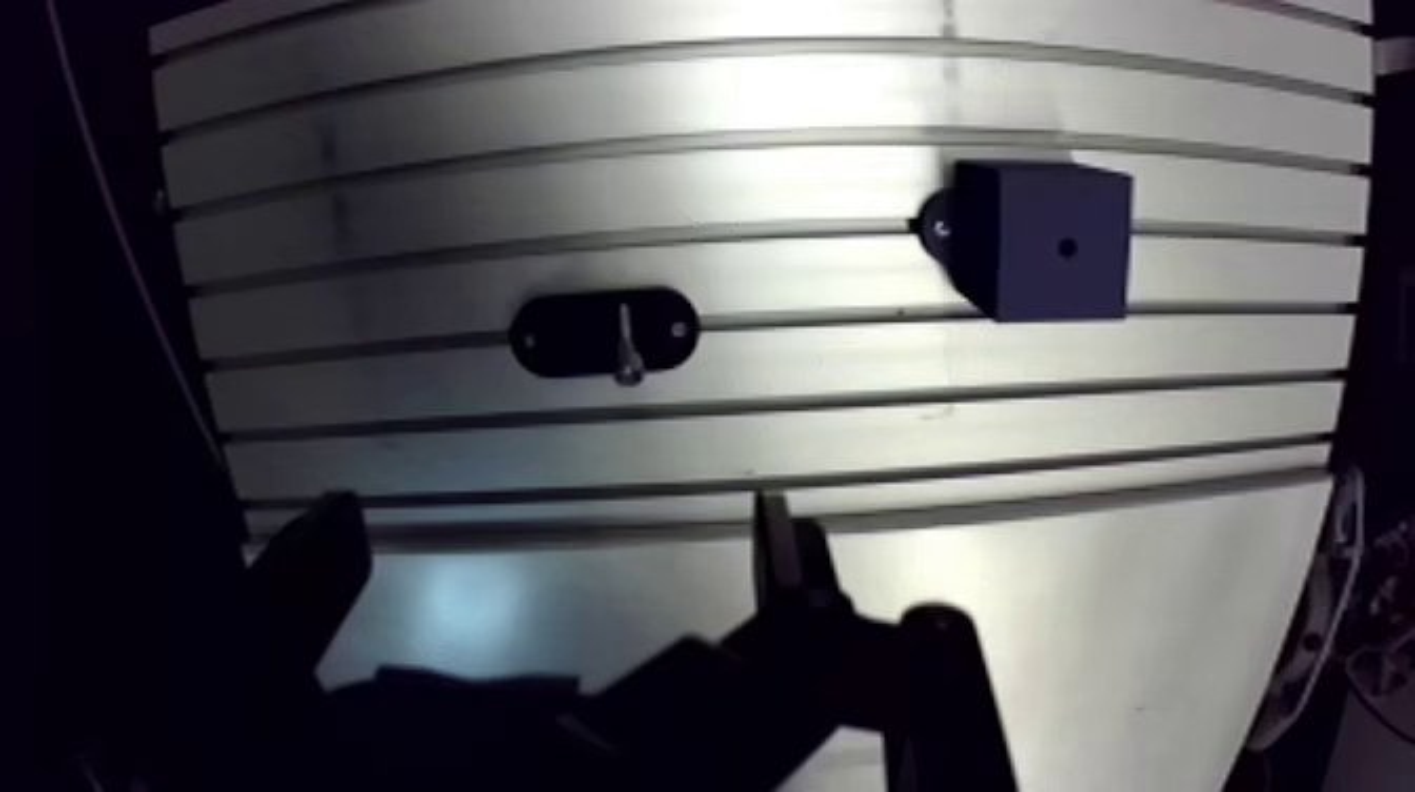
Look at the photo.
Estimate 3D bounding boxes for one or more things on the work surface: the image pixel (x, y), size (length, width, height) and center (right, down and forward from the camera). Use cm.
1. dark blue box: [1030, 241], [8.6, 7.6, 7.0], [16.8, -8.6, 39.3] cm
2. black oval plate: [567, 333], [10.4, 4.3, 1.8], [-5.6, -3.6, 43.6] cm

